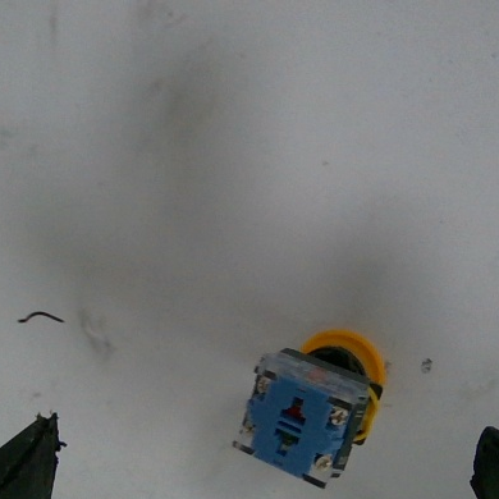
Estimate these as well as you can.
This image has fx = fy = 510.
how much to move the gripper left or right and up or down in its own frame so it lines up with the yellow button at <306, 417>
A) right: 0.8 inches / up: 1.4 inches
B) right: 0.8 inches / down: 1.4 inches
B)

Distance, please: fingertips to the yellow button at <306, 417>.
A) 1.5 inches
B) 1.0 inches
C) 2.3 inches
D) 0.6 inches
C)

